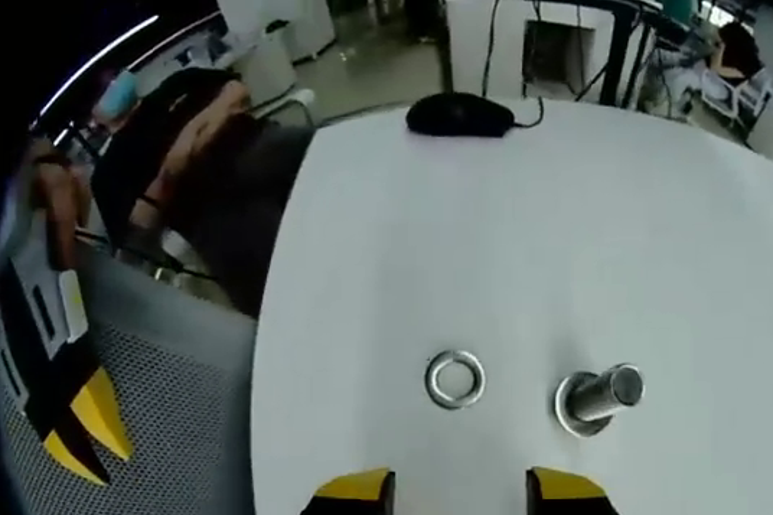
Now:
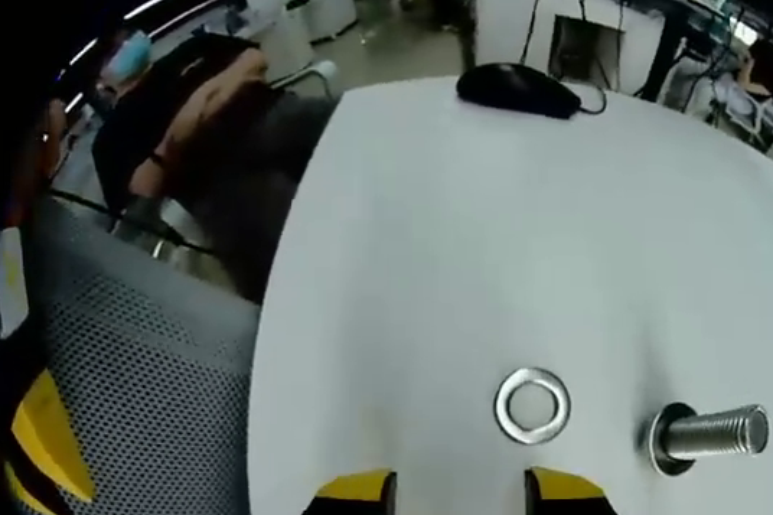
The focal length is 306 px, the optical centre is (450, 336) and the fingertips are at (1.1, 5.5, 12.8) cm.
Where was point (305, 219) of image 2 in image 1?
[289, 246]
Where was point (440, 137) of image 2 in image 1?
[390, 168]
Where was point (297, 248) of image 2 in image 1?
[285, 270]
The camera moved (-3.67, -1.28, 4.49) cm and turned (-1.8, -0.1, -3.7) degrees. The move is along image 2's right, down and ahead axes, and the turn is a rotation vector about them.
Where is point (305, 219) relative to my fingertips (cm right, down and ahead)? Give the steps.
In image 1: (289, 246)
Lens distortion: too large to triangulate
Depth ≈ 18.0 cm
Right of the camera ≈ -9.9 cm
Down from the camera ≈ -7.9 cm
Offset = (right, down, depth) - fingertips = (-9.9, -7.9, 18.0) - (1.1, 5.5, 12.8) = (-11.0, -13.4, 5.2) cm
Between the fingers? no
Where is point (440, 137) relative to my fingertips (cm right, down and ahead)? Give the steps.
In image 1: (390, 168)
Lens distortion: too large to triangulate
Depth ≈ 20.0 cm
Right of the camera ≈ -0.7 cm
Down from the camera ≈ -15.3 cm
Offset = (right, down, depth) - fingertips = (-0.7, -15.3, 20.0) - (1.1, 5.5, 12.8) = (-1.8, -20.8, 7.2) cm
Between the fingers? no
